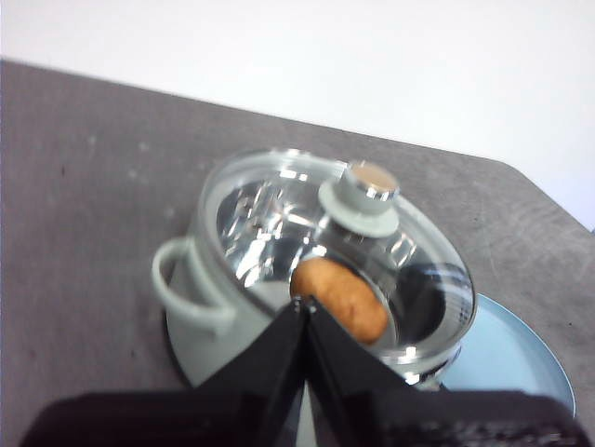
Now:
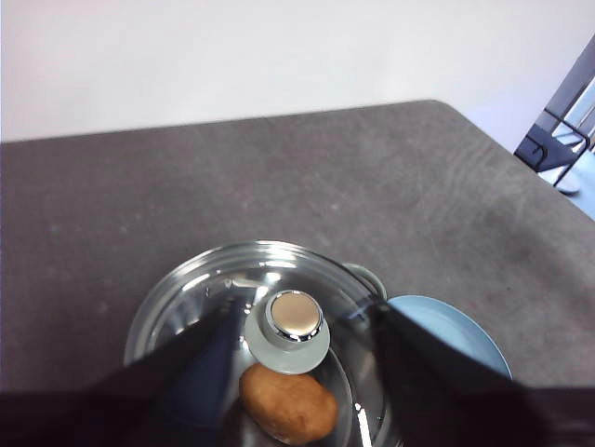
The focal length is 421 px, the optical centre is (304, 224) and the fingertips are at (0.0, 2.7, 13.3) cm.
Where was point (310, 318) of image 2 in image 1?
[384, 184]
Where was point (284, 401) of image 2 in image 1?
[337, 288]
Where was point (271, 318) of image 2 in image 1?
[353, 175]
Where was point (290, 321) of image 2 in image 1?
[368, 180]
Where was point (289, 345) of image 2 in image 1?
[363, 203]
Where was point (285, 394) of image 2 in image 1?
[339, 283]
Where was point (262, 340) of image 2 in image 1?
[336, 204]
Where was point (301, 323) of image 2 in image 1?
[379, 186]
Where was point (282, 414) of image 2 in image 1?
[333, 298]
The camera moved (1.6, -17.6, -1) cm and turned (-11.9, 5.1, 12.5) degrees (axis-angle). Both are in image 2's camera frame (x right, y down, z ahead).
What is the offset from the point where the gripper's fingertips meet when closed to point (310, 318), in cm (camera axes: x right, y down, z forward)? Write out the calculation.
Match in image 1: (384, 184)
Lens distortion: small
Without the rotation = (384, 184) rotated by (11.9, -5.1, -12.5) degrees = (328, 81)
Parallax in y = 81 − 318 = -237 px
Pixels from centre = 81 − 224 = -143 px
Depth = (focal length × move down − pixels from centre × move ahead) / parallax = (421 × (-17.6) − (-143) × (-1)) / (-237) = (-7409.6 − 143) / (-237) = -7552.6 / (-237) = 31.9 cm
Right of the camera = (x − centre x) × depth / focal length = (310 − 304) × 31.9 / 421 = 0.5 cm
Down from the camera = (y − centre y) × depth / focal length = (318 − 224) × 31.9 / 421 = 7.1 cm
From the fingertips = (right, down, depth) − fingertips = (0.5, 7.1, 31.9) − (0.0, 2.7, 13.3) = (0.5, 4.4, 18.6) cm
Between the fingers? no
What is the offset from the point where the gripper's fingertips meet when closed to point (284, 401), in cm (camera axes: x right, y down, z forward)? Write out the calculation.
Match in image 1: (337, 288)
Lens distortion: small
Without the rotation = (337, 288) rotated by (11.9, -5.1, -12.5) degrees = (303, 196)
Parallax in y = 196 − 401 = -205 px
Pixels from centre = 196 − 224 = -28 px
Depth = (focal length × move down − pixels from centre × move ahead) / parallax = (421 × (-17.6) − (-28) × (-1)) / (-205) = (-7409.6 − 28) / (-205) = -7437.6 / (-205) = 36.3 cm
Right of the camera = (x − centre x) × depth / focal length = (284 − 304) × 36.3 / 421 = -1.7 cm
Down from the camera = (y − centre y) × depth / focal length = (401 − 224) × 36.3 / 421 = 15.3 cm
From the fingertips = (right, down, depth) − fingertips = (-1.7, 15.3, 36.3) − (0.0, 2.7, 13.3) = (-1.7, 12.6, 23.0) cm
Between the fingers? no
